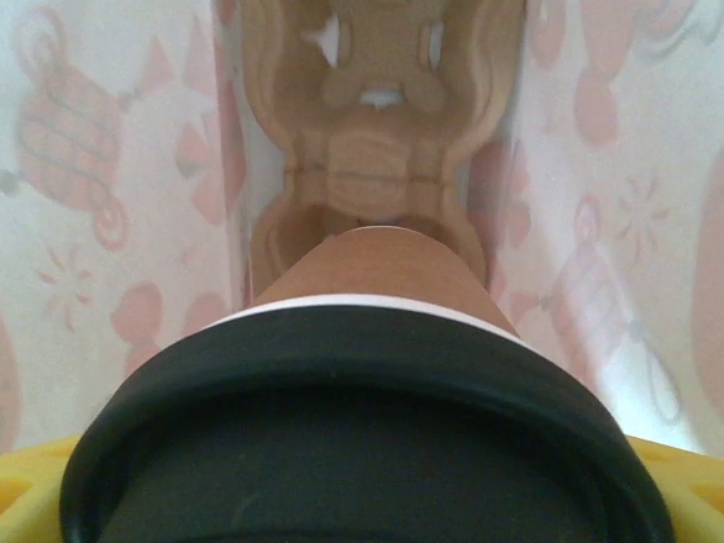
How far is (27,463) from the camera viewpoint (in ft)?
0.24

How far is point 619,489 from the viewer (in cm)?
6.5

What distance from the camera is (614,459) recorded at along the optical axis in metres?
0.06

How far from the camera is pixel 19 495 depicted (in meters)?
0.07

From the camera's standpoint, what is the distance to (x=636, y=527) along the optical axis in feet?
0.23

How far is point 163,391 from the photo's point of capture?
0.06 metres

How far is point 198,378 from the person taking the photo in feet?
0.21

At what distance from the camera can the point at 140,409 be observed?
64mm

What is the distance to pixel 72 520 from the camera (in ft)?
0.22
